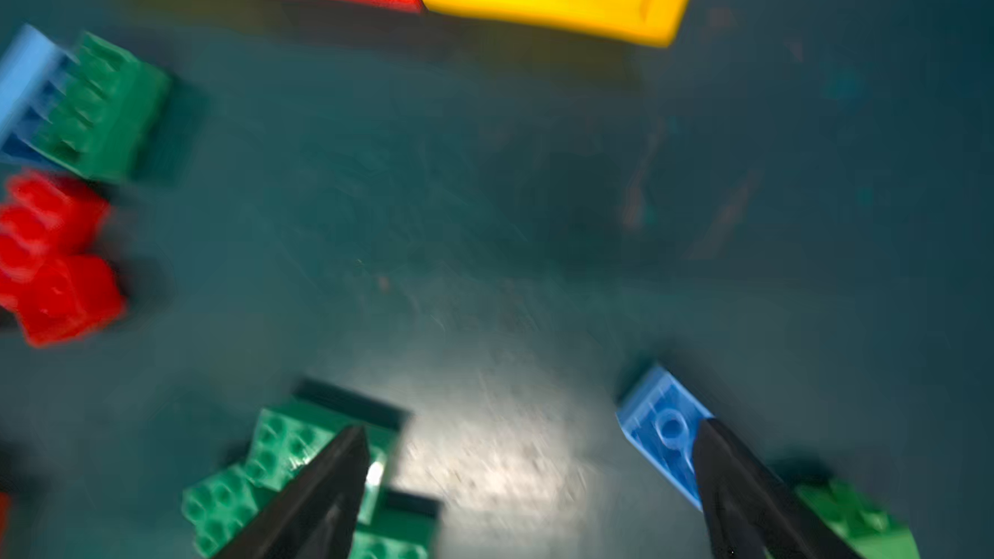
(1) If this photo were mirrored left to right, would the light blue lego at (662,414) end up on the left half?
A: yes
B: no
Solution: A: yes
(2) Which vertical rule-of-thirds line is the red lego brick at (72,300) farther from: left or right?
A: left
B: right
Solution: B: right
(3) If the camera were centred on the bright green lego at (94,132) and should pan to centre the light blue lego at (662,414), which pan direction would be an error, left or right?
A: right
B: left
Solution: B: left
